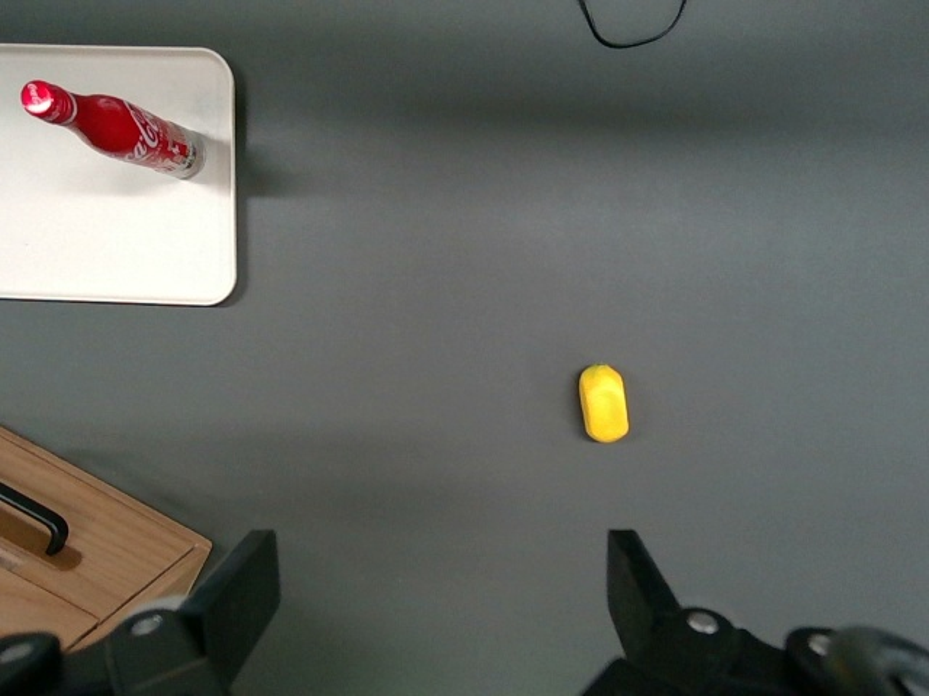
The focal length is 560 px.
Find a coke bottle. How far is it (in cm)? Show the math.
Location: (113, 128)
Edge pixels: (100, 151), (123, 99)
Size in pixels = sqrt((123 - 100)^2 + (151 - 99)^2) = 57 px
True size: about 5.0 cm
Depth = focal length * true size / size in pixels = 560 * 5.0 / 57 = 49.1 cm
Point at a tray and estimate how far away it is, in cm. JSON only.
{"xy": [116, 231], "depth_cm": 61.0}
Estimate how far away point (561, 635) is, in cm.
64.0
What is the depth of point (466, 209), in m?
0.589
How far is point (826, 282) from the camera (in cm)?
58.0
